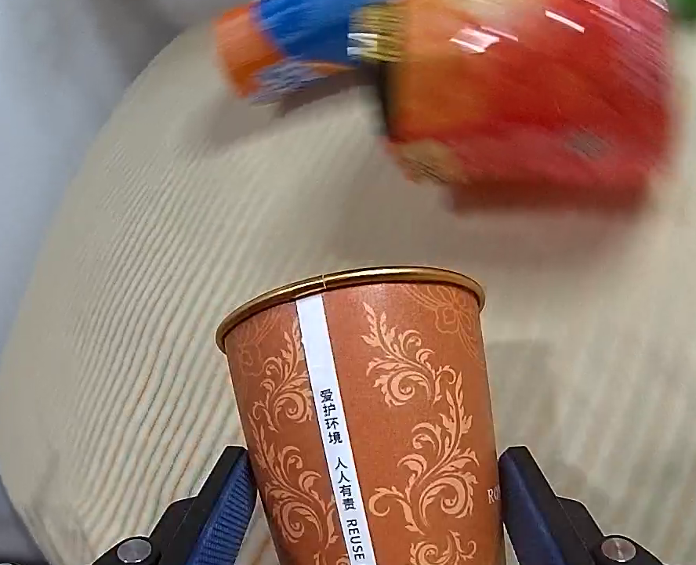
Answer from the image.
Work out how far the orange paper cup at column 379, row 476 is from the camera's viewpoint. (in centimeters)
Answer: Somewhere near 8.1 centimetres.
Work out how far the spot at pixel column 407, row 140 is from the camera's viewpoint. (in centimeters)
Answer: Somewhere near 11.4 centimetres.
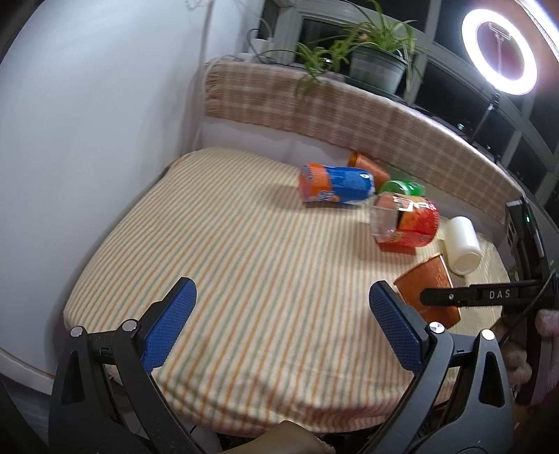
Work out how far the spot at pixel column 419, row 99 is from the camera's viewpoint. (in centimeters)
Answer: Somewhere near 83.8 centimetres.
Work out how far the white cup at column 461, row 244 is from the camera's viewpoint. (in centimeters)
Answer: Somewhere near 27.0 centimetres.
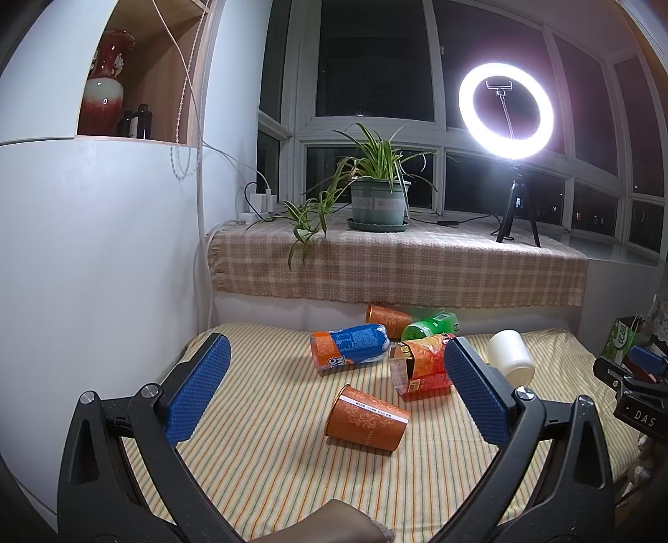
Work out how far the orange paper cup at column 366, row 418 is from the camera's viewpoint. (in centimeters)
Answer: Somewhere near 23.5 centimetres.
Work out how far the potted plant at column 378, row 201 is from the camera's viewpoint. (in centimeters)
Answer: Somewhere near 54.1 centimetres.
